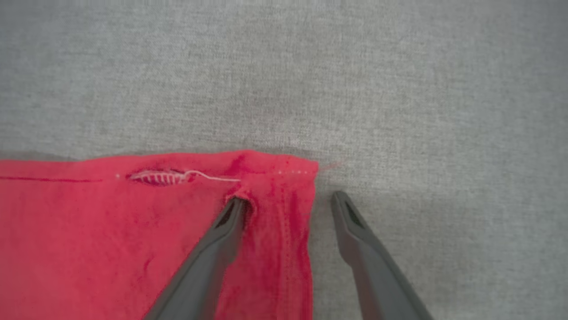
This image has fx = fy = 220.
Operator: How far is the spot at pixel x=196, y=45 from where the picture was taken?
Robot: 120 mm.
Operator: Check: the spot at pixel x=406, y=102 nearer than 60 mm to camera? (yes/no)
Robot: No.
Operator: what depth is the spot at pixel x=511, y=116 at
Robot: 122 mm.
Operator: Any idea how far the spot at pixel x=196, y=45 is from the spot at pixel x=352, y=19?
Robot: 91 mm.
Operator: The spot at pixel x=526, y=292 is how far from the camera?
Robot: 106 mm.
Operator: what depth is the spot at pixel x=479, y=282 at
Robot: 105 mm.
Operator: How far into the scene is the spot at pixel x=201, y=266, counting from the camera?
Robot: 67 mm.
